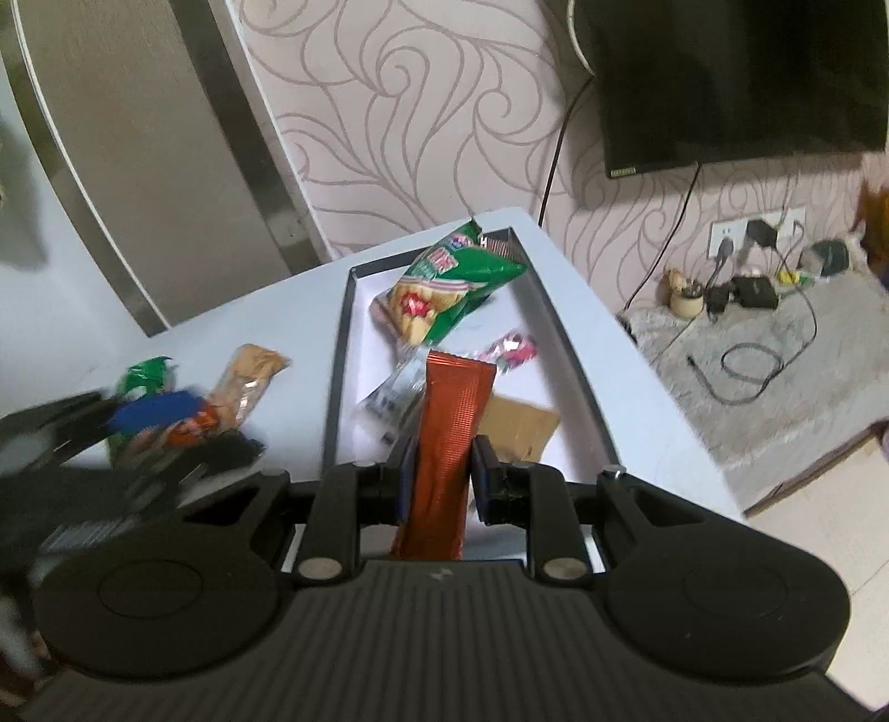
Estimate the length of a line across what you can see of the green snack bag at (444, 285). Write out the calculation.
True size ≈ 11.2 cm
Edge pixels: (393, 328), (498, 241)
Size in the image = √((498 - 393)² + (328 - 241)²) = 136 px
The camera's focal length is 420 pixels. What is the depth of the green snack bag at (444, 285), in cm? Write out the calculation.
Depth = focal length × true size / size in the image = 420 × 11.2 / 136 = 34.6 cm
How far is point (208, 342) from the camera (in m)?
0.468
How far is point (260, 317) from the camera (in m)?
0.474
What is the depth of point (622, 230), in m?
0.686
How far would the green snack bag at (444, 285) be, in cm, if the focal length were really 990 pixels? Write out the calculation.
Depth = focal length × true size / size in the image = 990 × 11.2 / 136 = 81.5 cm
